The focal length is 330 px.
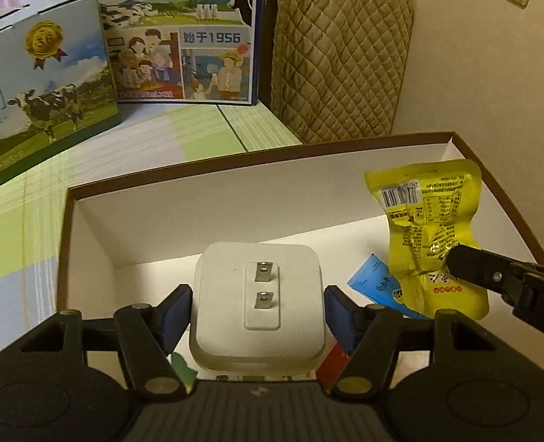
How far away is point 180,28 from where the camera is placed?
14.37 inches

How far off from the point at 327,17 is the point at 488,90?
1.272ft

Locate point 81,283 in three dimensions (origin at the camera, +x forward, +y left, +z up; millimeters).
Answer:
(196, 130, -44)

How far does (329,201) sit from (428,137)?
114mm

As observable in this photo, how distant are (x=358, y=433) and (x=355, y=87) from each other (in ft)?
2.422

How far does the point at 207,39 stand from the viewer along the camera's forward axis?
14.99 inches

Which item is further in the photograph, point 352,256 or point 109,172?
point 109,172

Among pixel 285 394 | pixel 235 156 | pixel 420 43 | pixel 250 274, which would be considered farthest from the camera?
pixel 420 43

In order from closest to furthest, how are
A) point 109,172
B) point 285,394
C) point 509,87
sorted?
point 285,394 → point 109,172 → point 509,87

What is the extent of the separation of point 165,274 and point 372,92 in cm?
65.4

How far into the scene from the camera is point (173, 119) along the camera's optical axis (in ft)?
1.451

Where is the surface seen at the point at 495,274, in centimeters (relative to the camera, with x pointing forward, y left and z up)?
(14.0, -11.6, -2.8)

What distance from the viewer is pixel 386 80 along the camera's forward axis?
722mm

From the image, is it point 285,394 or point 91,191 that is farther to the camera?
point 91,191

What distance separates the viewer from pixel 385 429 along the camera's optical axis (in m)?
0.048

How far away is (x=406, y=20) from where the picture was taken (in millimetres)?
617

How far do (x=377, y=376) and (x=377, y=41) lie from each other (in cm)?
73.5

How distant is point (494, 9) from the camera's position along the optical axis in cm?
45.3

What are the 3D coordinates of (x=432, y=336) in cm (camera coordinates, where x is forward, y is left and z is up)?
(8.3, -4.7, -3.4)

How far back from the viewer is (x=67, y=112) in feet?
1.161

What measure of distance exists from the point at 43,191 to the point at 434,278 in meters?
0.430

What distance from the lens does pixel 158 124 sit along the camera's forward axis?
43.4cm

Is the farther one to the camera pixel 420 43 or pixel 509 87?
pixel 420 43
